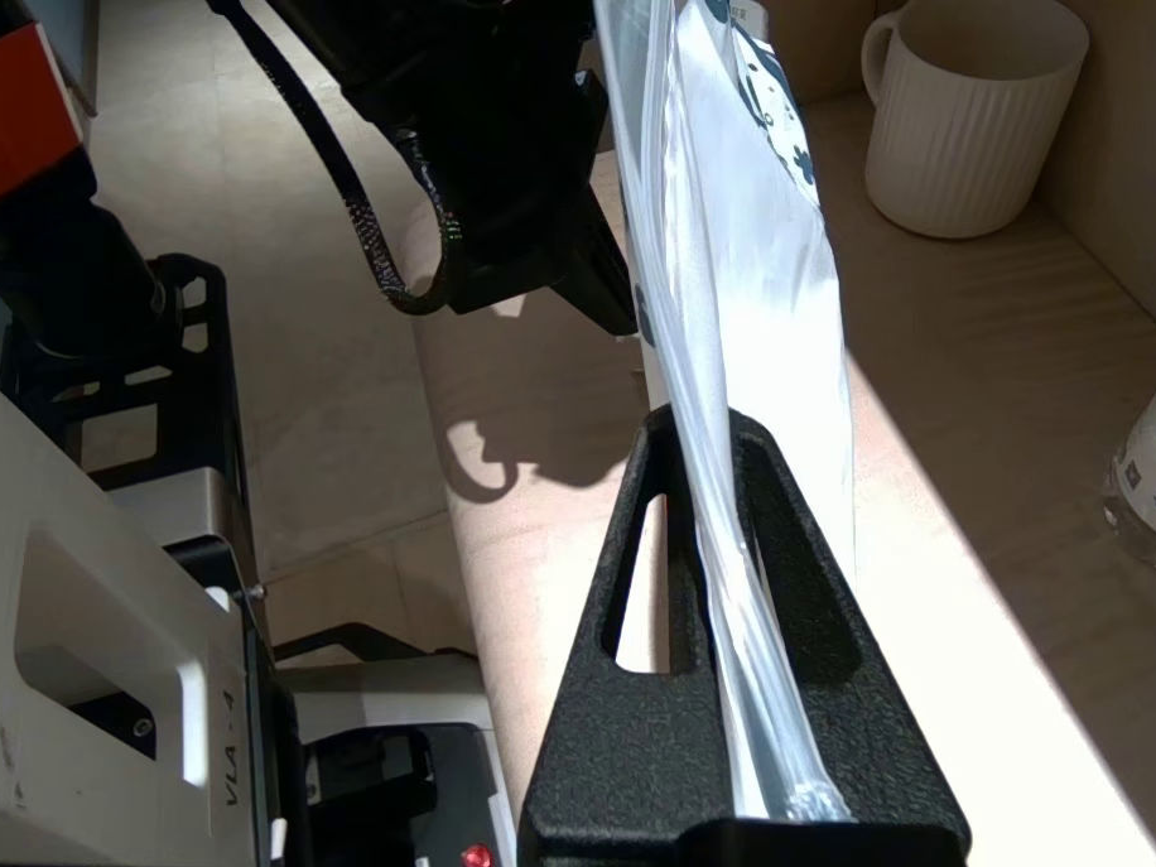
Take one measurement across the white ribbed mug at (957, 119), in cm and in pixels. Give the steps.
True span ≈ 8.8 cm
Endpoints: (873, 119), (1061, 119)
Span in the image = 1061 - 873 = 188 px
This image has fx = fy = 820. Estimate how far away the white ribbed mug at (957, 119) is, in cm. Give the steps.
Depth = focal length × true span / span in the image = 820 × 8.8 / 188 = 38.4 cm
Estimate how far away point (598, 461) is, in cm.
37.4
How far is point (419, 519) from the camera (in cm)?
125.0
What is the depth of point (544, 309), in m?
0.434
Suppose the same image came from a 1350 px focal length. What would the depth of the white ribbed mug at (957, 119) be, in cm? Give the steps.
Depth = focal length × true span / span in the image = 1350 × 8.8 / 188 = 63.2 cm
